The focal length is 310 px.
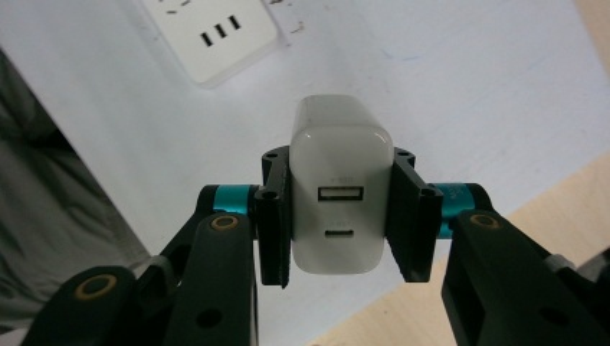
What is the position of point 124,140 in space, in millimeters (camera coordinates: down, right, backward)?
(-30, -171, -296)

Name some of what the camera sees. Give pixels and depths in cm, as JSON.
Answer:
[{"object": "power strip", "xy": [216, 36], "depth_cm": 26.8}, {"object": "white USB charger", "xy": [340, 195], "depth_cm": 9.8}]

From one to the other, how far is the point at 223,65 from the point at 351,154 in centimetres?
21.4

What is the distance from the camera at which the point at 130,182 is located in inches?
11.83

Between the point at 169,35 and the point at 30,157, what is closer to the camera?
the point at 169,35

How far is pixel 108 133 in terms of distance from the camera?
0.294 m

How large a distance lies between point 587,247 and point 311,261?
0.424m

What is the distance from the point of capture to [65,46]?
0.284 metres

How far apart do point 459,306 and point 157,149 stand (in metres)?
0.294

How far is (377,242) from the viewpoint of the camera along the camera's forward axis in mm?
108

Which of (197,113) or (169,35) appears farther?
(197,113)

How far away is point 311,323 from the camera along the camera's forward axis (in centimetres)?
32.7

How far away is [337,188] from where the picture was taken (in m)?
0.097

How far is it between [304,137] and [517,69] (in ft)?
1.091

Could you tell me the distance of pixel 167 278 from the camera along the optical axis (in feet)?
0.232

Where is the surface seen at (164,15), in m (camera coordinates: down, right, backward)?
(-0.133, -0.118, -0.263)

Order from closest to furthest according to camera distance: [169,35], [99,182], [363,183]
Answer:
[363,183] → [169,35] → [99,182]

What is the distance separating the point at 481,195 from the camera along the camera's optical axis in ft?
0.298
